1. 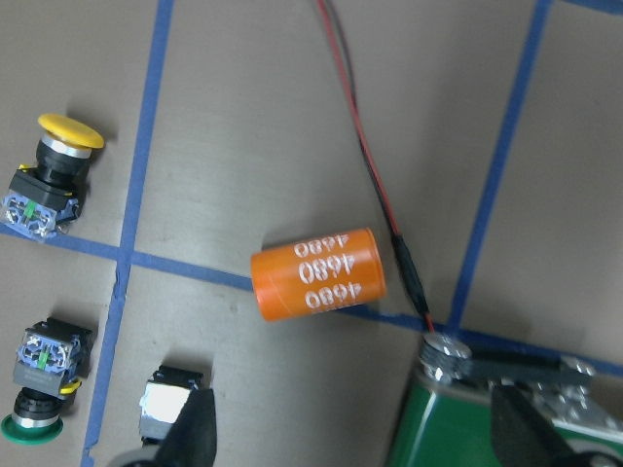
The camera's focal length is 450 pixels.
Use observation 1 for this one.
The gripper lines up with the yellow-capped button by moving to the left.
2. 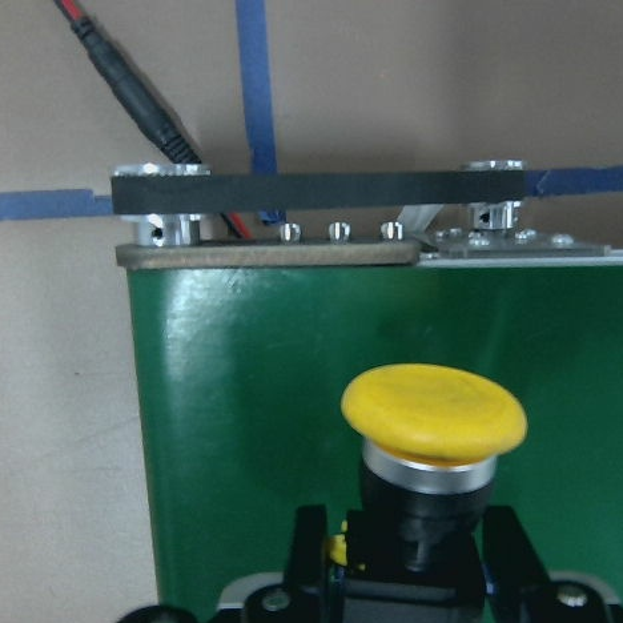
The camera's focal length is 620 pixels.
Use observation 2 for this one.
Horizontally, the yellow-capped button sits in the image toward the right.
